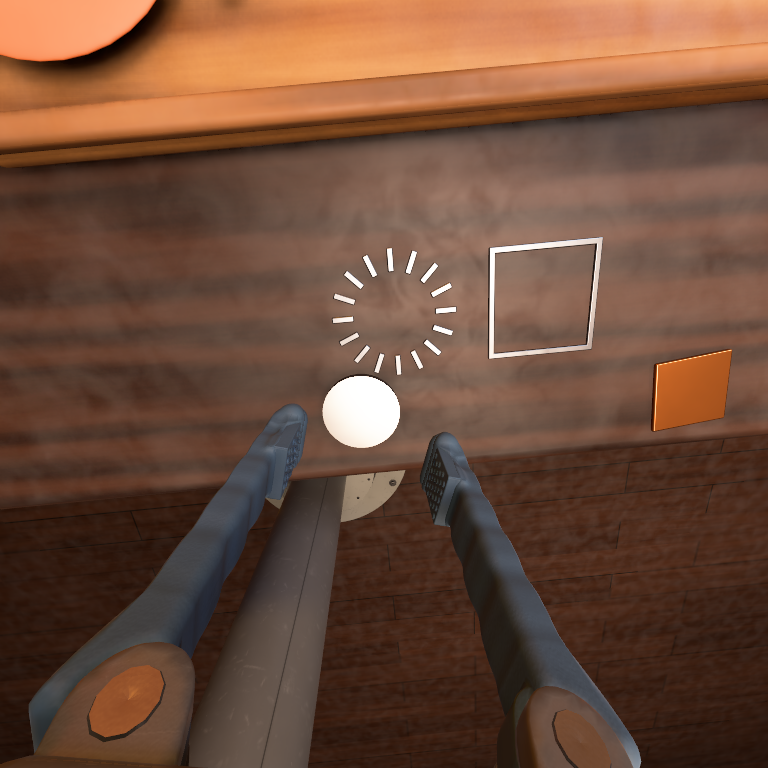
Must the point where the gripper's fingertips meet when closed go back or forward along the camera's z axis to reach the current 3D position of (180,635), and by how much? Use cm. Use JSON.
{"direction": "back", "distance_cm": 10.8}

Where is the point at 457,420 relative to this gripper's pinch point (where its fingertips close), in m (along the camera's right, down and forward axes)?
(0.076, -0.001, 0.117)

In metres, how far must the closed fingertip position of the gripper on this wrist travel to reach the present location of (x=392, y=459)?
0.133

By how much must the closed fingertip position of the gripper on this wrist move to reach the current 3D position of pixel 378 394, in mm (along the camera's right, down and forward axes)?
(5, -25, 100)

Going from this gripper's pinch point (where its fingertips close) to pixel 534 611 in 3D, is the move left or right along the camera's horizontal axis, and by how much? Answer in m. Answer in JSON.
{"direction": "right", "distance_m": 0.049}

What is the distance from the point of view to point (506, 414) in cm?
29.1

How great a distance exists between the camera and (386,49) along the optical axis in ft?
0.621

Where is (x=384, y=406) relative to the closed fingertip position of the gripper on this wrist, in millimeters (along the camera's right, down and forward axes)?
(10, -15, 103)

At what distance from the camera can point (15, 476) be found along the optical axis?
29.2 cm

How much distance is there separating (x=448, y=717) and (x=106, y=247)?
2.213 meters

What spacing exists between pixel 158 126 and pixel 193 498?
1.244 metres

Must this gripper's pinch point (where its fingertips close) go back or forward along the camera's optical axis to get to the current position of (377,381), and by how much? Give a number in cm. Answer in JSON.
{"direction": "forward", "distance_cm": 9.6}

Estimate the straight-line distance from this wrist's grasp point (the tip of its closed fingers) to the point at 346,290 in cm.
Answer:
13.6

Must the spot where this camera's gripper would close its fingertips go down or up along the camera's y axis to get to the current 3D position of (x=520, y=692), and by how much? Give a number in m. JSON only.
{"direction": "down", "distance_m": 0.033}

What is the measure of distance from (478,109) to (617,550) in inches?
64.01

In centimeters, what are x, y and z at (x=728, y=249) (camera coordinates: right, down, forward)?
(27.1, -10.6, 25.5)

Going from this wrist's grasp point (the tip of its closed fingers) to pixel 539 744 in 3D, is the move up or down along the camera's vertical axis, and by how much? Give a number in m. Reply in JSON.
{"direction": "down", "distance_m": 0.028}

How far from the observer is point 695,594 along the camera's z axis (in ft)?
4.512

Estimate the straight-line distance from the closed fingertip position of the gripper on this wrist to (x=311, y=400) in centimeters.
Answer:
12.1

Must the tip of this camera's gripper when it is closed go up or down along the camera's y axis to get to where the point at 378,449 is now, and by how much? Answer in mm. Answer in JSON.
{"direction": "down", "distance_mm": 26}
